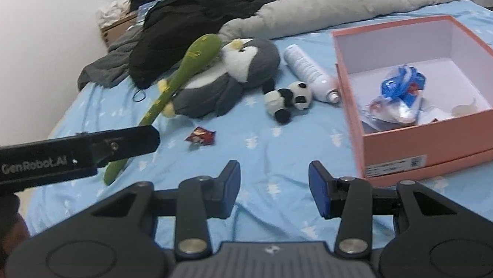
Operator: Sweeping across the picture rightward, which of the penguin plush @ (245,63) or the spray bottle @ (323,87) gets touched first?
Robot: the penguin plush
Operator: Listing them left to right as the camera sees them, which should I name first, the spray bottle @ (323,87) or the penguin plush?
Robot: the penguin plush
